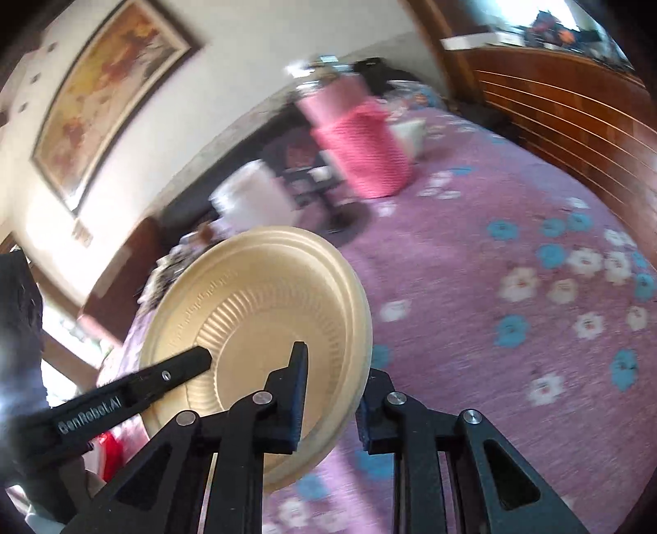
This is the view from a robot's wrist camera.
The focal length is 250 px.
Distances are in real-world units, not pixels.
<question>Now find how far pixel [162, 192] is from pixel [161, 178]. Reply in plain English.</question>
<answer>The distance is about 4.4 in.</answer>
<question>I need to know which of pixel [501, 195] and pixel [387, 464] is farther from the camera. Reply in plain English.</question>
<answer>Pixel [501, 195] lies farther out.</answer>
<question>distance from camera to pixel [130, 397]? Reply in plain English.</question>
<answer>3.2 in, roughly.</answer>
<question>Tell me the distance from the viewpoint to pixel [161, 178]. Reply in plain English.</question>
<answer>I'd say 57.2 in.</answer>
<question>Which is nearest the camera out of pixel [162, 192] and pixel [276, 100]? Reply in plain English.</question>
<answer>Pixel [276, 100] is in front.</answer>
